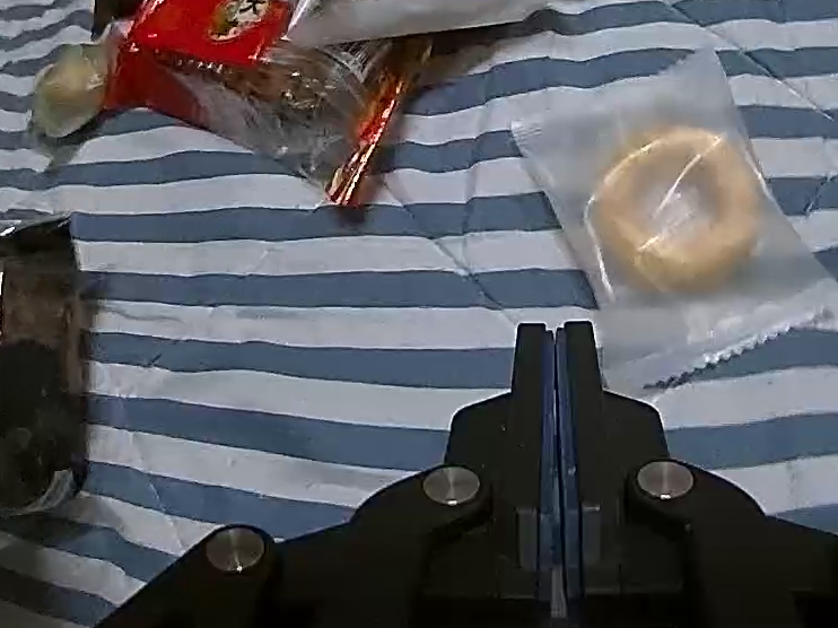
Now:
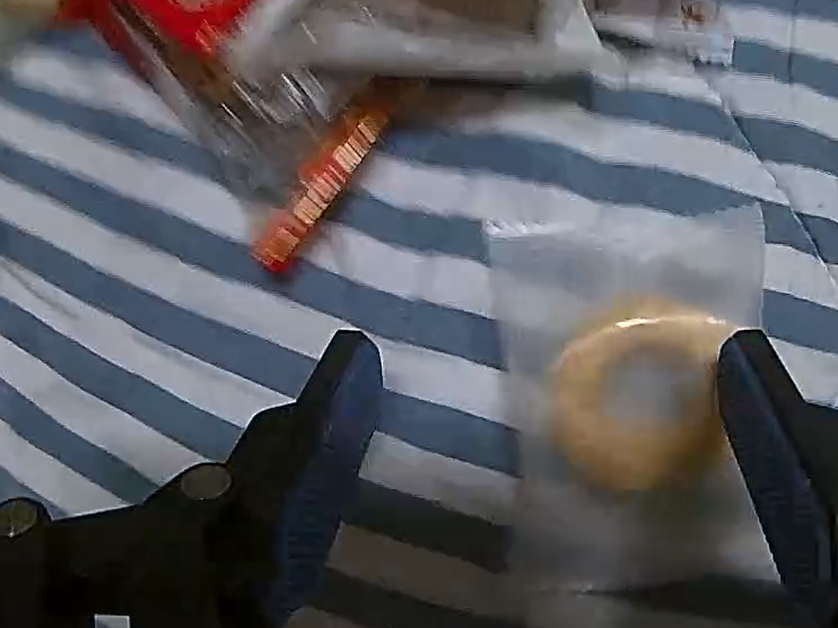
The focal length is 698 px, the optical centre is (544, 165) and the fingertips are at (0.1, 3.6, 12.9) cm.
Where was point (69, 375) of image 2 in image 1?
[182, 366]
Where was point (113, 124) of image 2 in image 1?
[177, 164]
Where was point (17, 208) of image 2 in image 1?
[104, 258]
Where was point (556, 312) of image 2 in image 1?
[583, 168]
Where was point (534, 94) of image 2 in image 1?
[516, 34]
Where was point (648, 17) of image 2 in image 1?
out of view
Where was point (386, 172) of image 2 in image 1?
[418, 124]
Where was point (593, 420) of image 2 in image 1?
[640, 229]
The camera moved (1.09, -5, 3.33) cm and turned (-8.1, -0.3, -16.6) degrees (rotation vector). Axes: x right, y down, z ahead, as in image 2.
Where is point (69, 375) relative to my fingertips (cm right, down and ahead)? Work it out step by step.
Same point in image 1: (182, 366)
Lens distortion: too large to triangulate
Depth ≈ 13.4 cm
Right of the camera ≈ -11.4 cm
Down from the camera ≈ 5.1 cm
From the fingertips = (right, down, depth) - fingertips = (-11.4, 5.1, 13.4) - (0.1, 3.6, 12.9) = (-11.5, 1.5, 0.5) cm
Between the fingers? no
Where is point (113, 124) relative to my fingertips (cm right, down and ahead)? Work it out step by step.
Same point in image 1: (177, 164)
Lens distortion: large, but it mostly cancels out here
With the camera's turn undone = (177, 164) rotated by (8.1, 0.3, 16.6) degrees = (204, -41)
Shift in y = -41 - 124 = -165 px
Pixels from centre = -41 - 165 = -206 px
Depth = (focal length * move down - pixels from centre * move ahead) / shift = (698 * (-5) - (-206) * 3.33) / (-165) = (-3490 - (-685.98)) / (-165) = -2804.02 / (-165) = 17.0 cm
Right of the camera ≈ -12.2 cm
Down from the camera ≈ -1.1 cm
From the fingertips = (right, down, depth) - fingertips = (-12.2, -1.1, 17.0) - (0.1, 3.6, 12.9) = (-12.3, -4.7, 4.1) cm
Between the fingers? no
